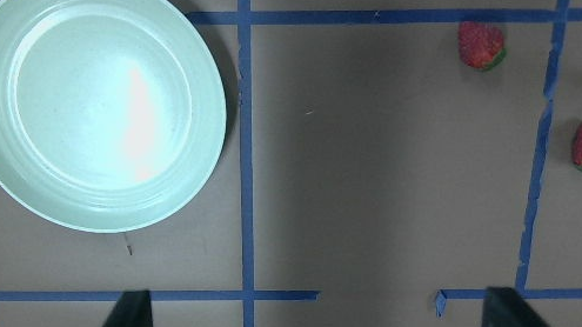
The sideways correction needed to align the end effector with the mint-green plate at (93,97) is 6.3 inches left.
Measured in the wrist cam image, the mint-green plate's vertical distance from the end effector's aim line is 1.5 inches up.
